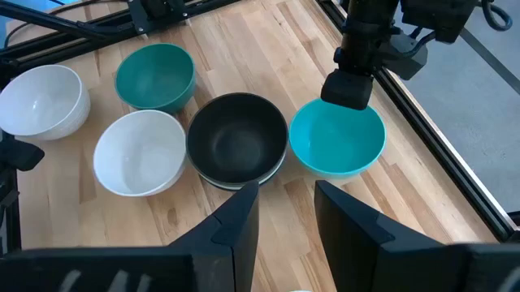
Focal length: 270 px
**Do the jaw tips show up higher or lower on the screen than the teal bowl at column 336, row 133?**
lower

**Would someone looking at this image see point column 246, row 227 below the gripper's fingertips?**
yes

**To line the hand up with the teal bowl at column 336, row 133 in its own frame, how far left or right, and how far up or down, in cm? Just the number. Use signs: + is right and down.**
(11.5, 8.6)

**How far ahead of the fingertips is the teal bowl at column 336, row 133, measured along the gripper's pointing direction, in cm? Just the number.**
34.9

